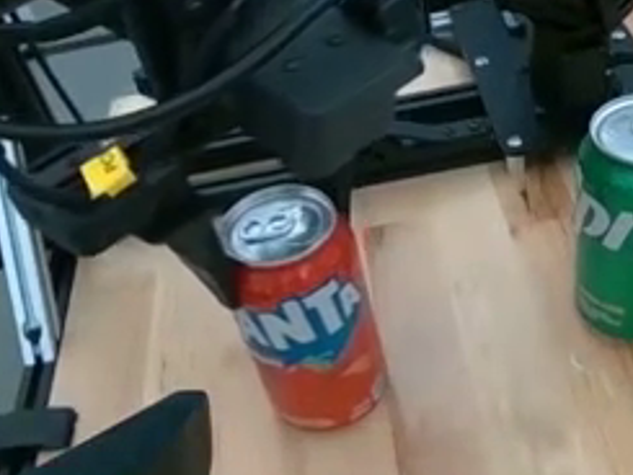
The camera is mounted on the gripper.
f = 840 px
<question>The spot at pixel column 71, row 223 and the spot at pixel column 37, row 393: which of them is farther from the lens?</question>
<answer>The spot at pixel column 37, row 393 is more distant.</answer>
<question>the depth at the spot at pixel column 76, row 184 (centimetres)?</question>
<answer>Somewhere near 30.0 cm.</answer>
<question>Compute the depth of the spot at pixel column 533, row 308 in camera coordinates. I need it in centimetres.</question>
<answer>It's about 47.5 cm away.</answer>
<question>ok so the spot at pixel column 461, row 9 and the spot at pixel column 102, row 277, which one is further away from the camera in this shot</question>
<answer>The farther one is the spot at pixel column 461, row 9.</answer>
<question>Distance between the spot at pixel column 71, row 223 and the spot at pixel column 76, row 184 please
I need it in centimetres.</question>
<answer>The distance is about 1.5 cm.</answer>
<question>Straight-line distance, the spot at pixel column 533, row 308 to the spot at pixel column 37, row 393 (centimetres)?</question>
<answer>29.7 cm</answer>
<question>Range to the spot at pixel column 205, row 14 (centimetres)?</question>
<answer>About 29.9 cm from the camera.</answer>
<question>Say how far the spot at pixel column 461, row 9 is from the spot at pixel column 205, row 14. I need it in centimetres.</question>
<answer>They're about 45.0 cm apart.</answer>
